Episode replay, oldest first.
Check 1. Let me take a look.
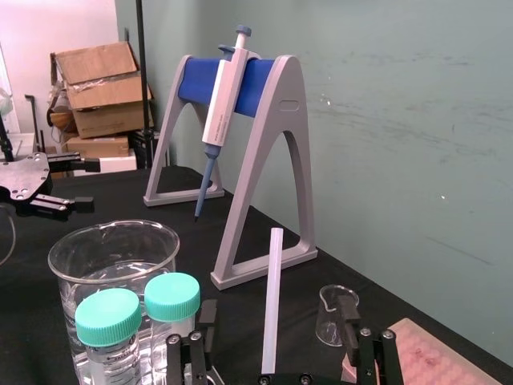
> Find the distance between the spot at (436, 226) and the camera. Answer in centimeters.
Close to 61.0 centimetres.
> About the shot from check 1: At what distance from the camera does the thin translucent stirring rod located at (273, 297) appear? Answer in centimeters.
Roughly 16.8 centimetres from the viewpoint.
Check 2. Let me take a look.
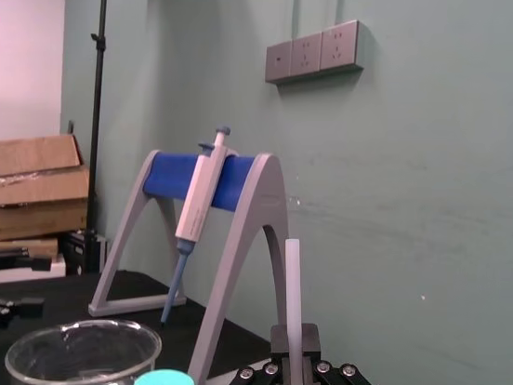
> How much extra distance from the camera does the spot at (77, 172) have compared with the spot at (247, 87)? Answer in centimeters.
Roughly 76.2 centimetres.
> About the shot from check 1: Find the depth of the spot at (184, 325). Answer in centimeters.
The camera is 19.7 centimetres from the spot at (184, 325).
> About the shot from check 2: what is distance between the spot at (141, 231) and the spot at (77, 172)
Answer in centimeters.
About 50.0 centimetres, straight-line.
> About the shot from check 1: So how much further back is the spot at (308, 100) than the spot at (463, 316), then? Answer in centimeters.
It's 23.9 centimetres farther away.
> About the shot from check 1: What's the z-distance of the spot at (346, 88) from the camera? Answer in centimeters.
72.9 centimetres from the camera.
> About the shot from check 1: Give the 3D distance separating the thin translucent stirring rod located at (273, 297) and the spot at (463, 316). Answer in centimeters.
Around 59.7 centimetres.
